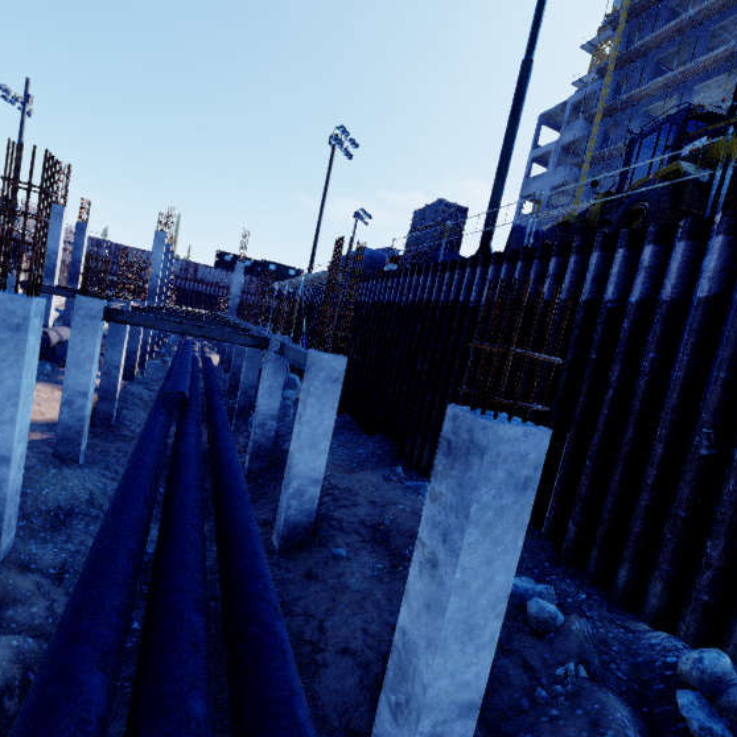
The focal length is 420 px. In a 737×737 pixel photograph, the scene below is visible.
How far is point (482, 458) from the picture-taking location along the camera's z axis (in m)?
3.24

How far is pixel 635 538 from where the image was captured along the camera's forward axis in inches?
254

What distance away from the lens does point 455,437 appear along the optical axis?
3602 mm

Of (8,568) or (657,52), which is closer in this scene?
(8,568)

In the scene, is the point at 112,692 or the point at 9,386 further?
the point at 9,386

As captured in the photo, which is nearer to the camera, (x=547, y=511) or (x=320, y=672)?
(x=320, y=672)

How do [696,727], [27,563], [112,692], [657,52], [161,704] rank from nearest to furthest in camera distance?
[161,704]
[112,692]
[696,727]
[27,563]
[657,52]

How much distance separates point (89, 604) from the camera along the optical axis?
4174 mm

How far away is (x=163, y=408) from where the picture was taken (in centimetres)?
1224

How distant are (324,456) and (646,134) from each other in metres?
12.0

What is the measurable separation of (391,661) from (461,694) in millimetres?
680

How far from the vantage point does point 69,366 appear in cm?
1054

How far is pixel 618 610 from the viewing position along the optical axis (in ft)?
20.7

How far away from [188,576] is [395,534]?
4.22 metres

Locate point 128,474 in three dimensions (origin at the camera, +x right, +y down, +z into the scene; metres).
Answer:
(-4.35, 1.93, 7.46)

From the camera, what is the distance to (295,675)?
13.1 ft

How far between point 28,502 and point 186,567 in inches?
239

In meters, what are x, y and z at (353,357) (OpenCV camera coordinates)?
(-0.70, -0.47, 18.69)

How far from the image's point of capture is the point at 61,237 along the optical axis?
22.4 m

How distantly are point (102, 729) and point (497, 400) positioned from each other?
13.2 ft

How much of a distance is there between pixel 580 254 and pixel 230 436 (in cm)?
918

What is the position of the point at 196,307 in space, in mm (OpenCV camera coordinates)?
(-21625, -7620, 52355)

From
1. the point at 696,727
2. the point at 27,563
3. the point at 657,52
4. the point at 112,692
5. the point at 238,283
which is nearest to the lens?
the point at 112,692
